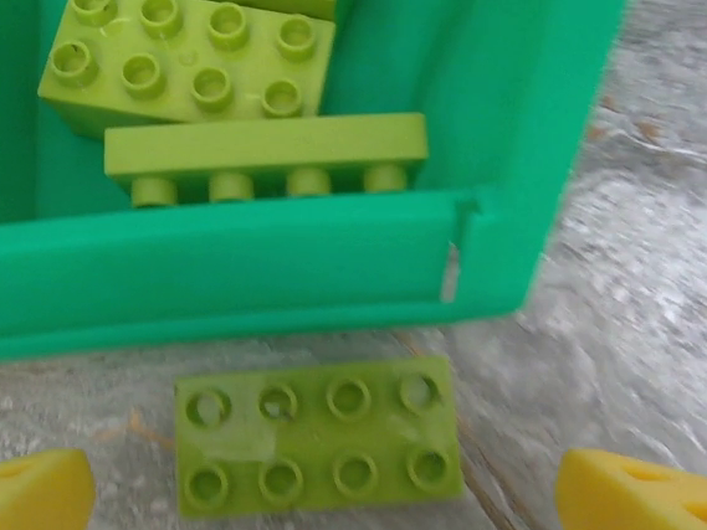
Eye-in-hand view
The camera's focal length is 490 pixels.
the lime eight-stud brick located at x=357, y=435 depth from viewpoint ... 4 in
